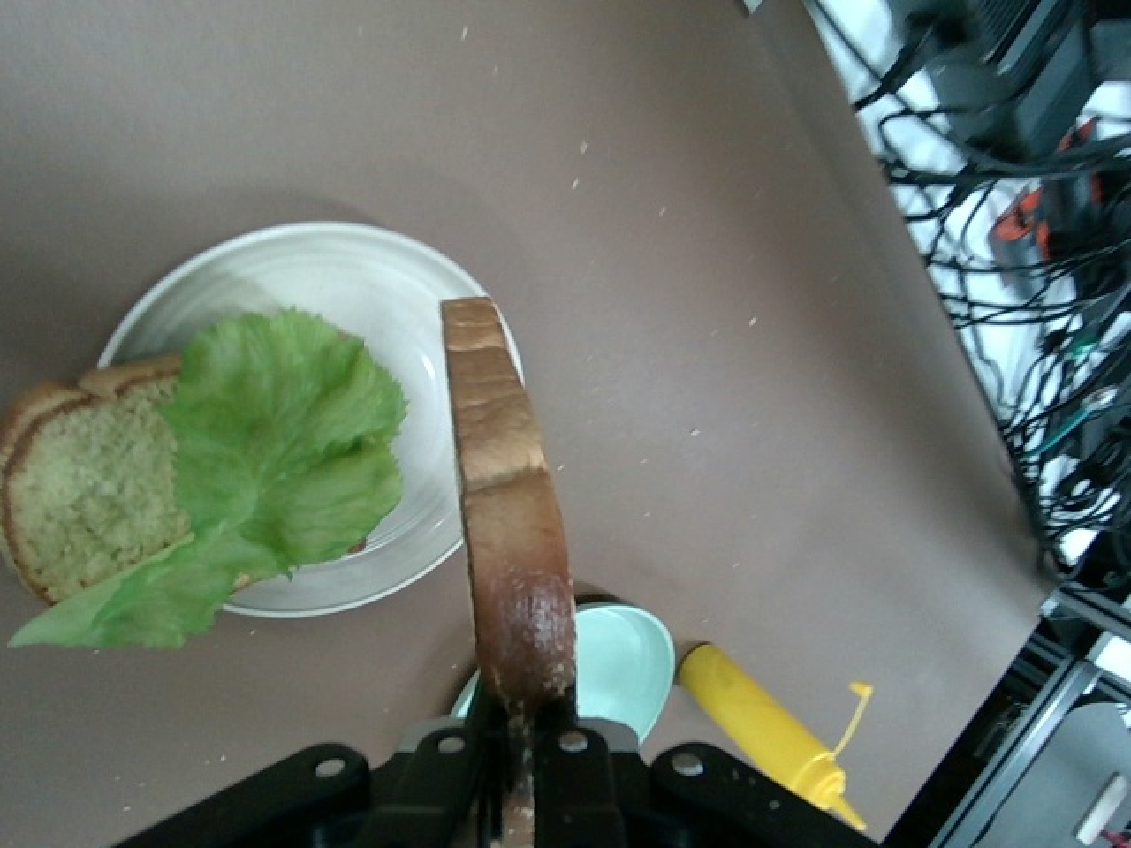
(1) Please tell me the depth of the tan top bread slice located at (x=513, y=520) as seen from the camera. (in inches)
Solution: 5.2
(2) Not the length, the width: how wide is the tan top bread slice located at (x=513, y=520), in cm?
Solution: 1.8
